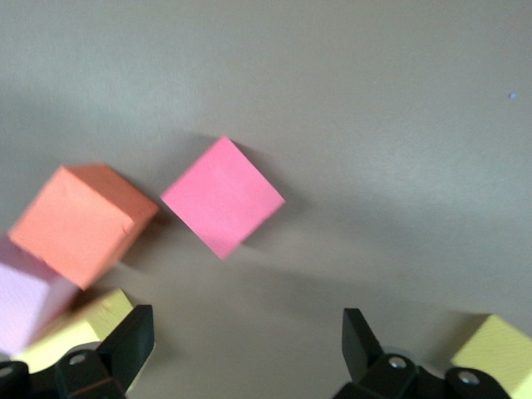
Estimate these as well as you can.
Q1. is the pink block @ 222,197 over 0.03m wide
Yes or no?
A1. Yes

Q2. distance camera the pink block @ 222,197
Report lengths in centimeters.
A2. Depth: 21.6cm.

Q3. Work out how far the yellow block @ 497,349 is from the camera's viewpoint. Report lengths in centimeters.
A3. I'd estimate 28.3cm.

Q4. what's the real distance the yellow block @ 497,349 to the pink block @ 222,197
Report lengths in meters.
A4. It comes to 0.277m.

